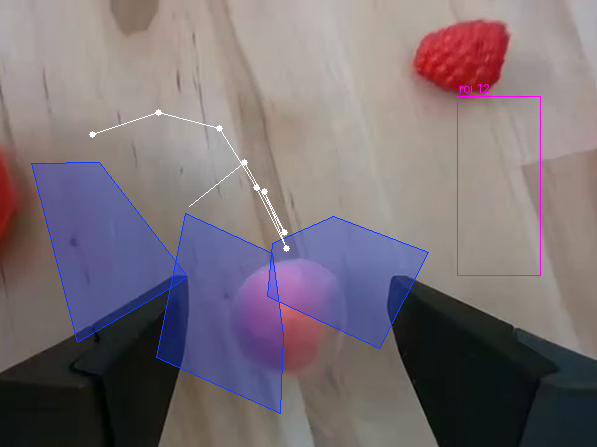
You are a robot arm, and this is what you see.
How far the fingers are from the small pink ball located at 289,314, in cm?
0.6 centimeters
